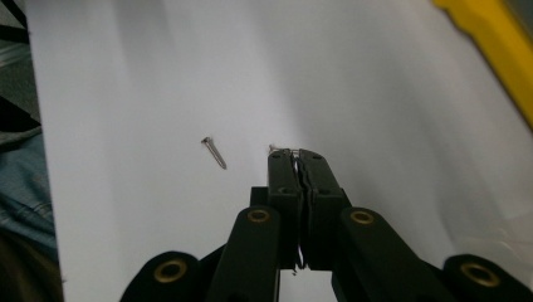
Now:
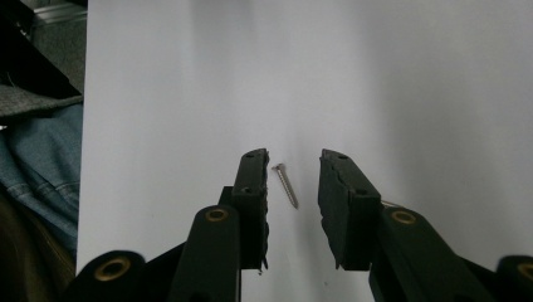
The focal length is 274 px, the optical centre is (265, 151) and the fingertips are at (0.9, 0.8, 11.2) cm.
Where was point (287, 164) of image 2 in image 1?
[214, 137]
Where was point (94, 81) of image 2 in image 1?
[48, 99]
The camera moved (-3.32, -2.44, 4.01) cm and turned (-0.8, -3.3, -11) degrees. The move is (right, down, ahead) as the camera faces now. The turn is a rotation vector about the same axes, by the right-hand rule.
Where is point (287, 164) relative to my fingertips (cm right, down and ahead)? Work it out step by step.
Same point in image 1: (214, 137)
Lens distortion: small
Corrected for the turn = (214, 137) rotated by (0.8, 3.3, 11) degrees = (234, 125)
Disparity in x = 234 - 287 = -53 px
Pixels from centre = 234 - 265 = -31 px
Depth = (focal length * move right - pixels from centre * move ahead) / disparity = (274 * (-3.32) - (-31) * 4.01) / (-53) = (-909.68 - (-124.31)) / (-53) = -785.37 / (-53) = 14.8 cm
Right of the camera = (x - centre x) * depth / focal length = (287 - 265) * 14.8 / 274 = 1.2 cm
Down from the camera = (y - centre y) * depth / focal length = (164 - 151) * 14.8 / 274 = 0.7 cm
From the fingertips = (right, down, depth) - fingertips = (1.2, 0.7, 14.8) - (0.9, 0.8, 11.2) = (0.3, -0.1, 3.6) cm
If I closed now, would that point be between the fingertips? no
